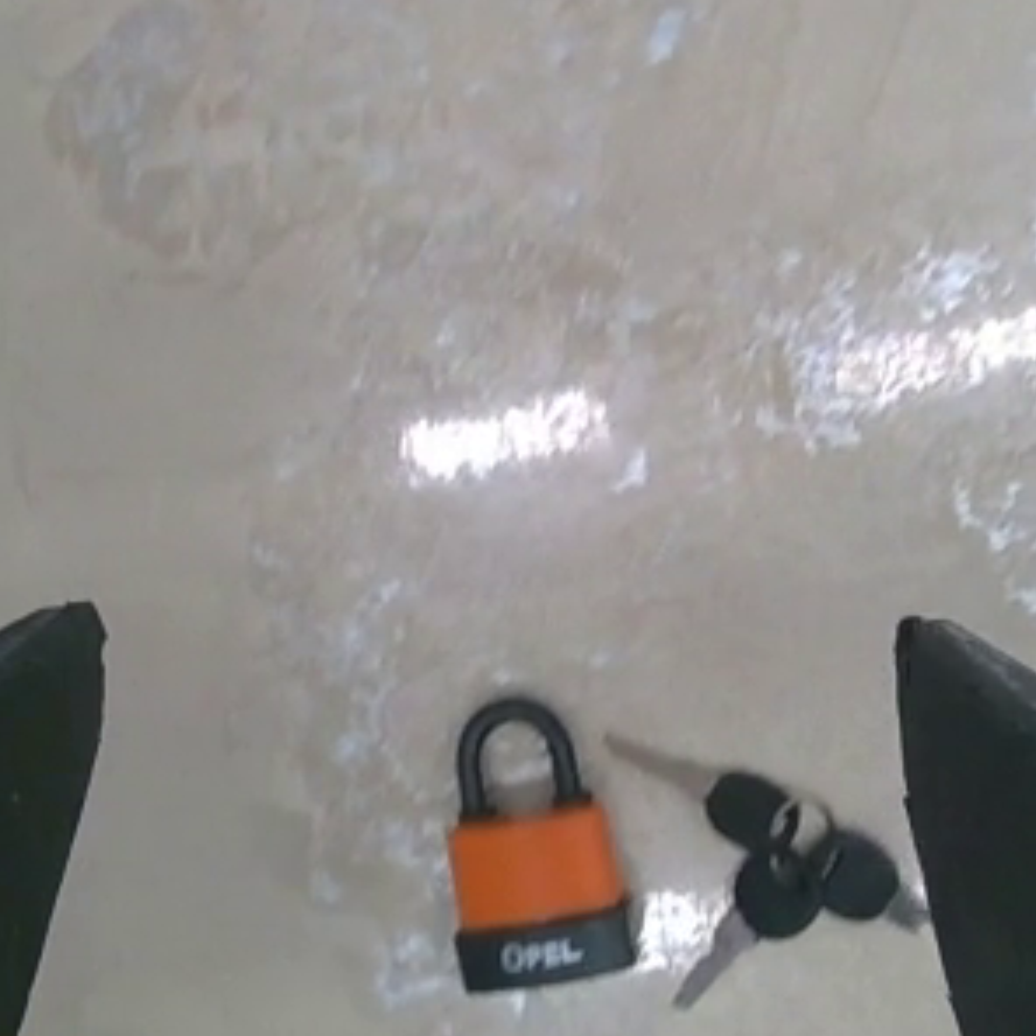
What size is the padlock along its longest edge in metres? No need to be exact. 0.07 m
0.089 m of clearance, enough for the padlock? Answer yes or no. Yes
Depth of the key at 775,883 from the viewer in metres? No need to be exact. 0.35 m
